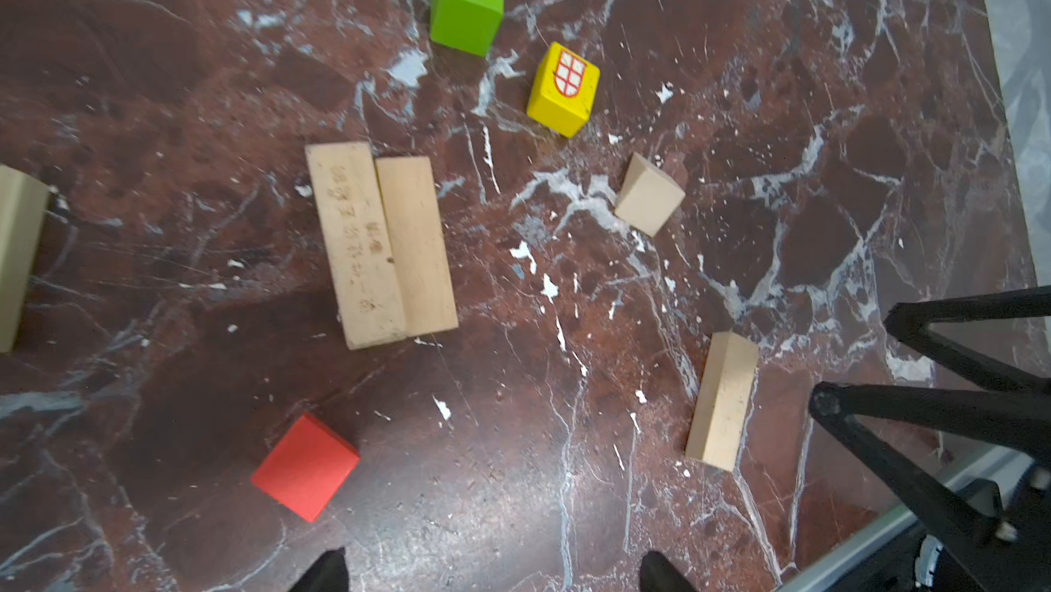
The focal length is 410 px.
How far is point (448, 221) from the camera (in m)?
0.207
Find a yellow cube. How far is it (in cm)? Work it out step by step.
Pixel: (563, 96)
Endpoints: (536, 76), (592, 106)
Size in pixels = √((592 − 536)² + (106 − 76)²) = 64 px
Actual size ≈ 3.2 cm
Distance from the camera = focal length × actual size ÷ size in pixels = 410 × 3.2 ÷ 64 = 20.5 cm
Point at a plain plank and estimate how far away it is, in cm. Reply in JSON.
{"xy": [406, 174], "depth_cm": 18.6}
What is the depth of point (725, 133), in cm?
27.0
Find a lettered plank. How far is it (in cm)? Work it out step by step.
Pixel: (732, 363)
Endpoints: (709, 463), (737, 335)
Size in pixels = √((737 − 709)² + (463 − 335)²) = 131 px
Actual size ≈ 7.4 cm
Distance from the camera = focal length × actual size ÷ size in pixels = 410 × 7.4 ÷ 131 = 23.2 cm
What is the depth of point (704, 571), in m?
0.253
